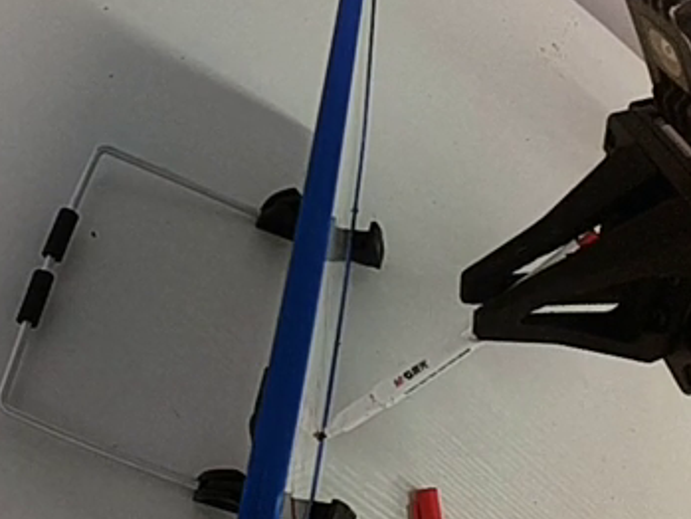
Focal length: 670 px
Question: Let me know the depth of the surface at (456, 403).
Answer: about 37.5 centimeters

Question: Depth of the surface at (493, 268) from the viewer?
Answer: about 22.5 centimeters

Question: How much farther from the camera is the surface at (490, 486) than the surface at (6, 306)?
Answer: about 6.6 centimeters

Question: Which is closer: the surface at (551, 143), the surface at (177, 163)?
Answer: the surface at (177, 163)

Question: Taking 9 centimeters as the threshold, is the surface at (652, 248) beyond it from the camera? Return a boolean.
Answer: true

